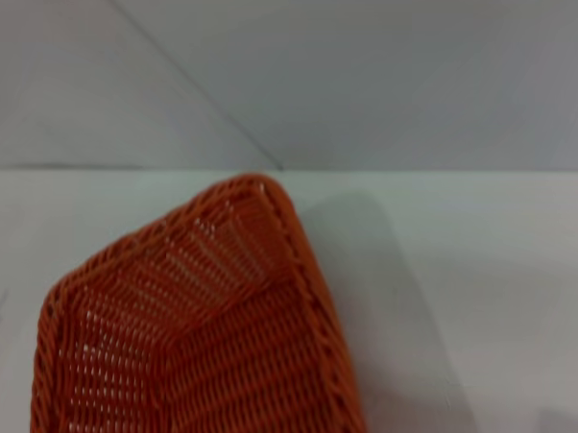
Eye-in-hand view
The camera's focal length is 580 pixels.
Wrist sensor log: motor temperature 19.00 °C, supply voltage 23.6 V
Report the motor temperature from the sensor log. 19.00 °C
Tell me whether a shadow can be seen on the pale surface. Yes, there is a soft shadow on the pale surface.
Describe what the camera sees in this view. A woven reddish-orange container with a thick rim sits at the lower left on a pale, smooth surface. Behind it is a plain light grey backdrop with a thin diagonal line running across it. The image is a little blurry, and a soft shadow falls to the right of the container.
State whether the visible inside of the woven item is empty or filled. It looks empty.
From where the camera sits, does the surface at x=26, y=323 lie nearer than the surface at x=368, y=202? no
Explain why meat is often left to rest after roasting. Resting lets the juices settle back through the meat, so less runs out when it is carved.
